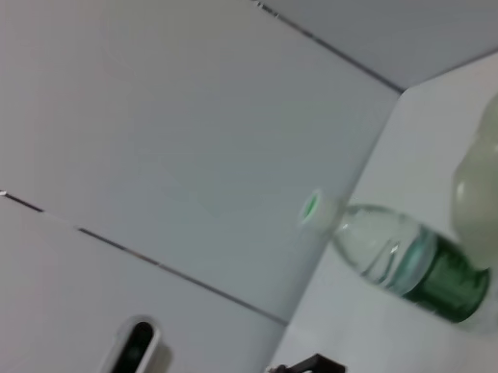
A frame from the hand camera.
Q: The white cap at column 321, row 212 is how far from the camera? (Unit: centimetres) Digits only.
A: 42.1
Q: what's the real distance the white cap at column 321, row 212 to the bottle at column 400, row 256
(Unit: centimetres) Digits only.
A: 6.8
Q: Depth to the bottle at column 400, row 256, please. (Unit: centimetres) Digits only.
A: 43.1
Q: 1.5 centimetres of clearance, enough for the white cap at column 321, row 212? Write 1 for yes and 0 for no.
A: 0
